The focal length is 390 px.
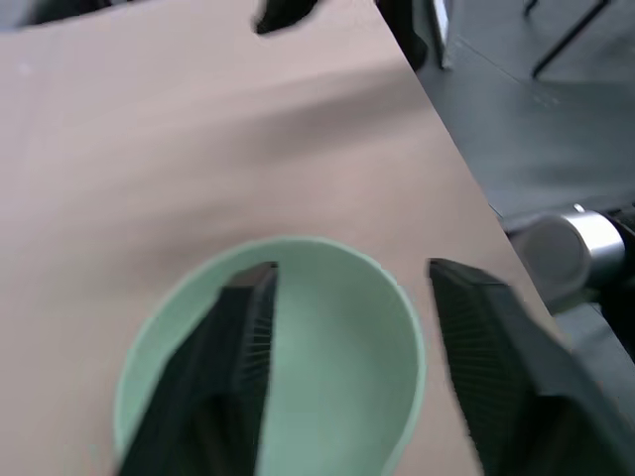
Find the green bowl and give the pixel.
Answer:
[332, 377]

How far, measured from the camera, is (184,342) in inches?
2.78

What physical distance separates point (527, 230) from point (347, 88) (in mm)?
244

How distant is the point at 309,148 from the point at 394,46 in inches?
6.48

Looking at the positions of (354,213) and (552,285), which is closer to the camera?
(354,213)

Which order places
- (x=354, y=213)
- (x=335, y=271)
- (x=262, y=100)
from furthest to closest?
1. (x=262, y=100)
2. (x=354, y=213)
3. (x=335, y=271)

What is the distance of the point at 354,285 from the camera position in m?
0.193

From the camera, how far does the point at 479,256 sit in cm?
26.1

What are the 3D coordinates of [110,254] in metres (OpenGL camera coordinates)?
(-0.161, -0.012, -0.304)

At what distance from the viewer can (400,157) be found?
0.318 meters

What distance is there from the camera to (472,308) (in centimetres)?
7.4

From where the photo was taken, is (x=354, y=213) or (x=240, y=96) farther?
(x=240, y=96)

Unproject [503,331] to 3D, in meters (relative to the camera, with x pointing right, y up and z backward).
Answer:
(0.031, -0.016, -0.065)

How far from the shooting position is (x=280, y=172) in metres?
0.326

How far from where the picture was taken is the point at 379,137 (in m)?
0.334

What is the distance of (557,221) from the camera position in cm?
39.0

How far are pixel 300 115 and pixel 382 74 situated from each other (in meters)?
0.094

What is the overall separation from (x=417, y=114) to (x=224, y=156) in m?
0.174
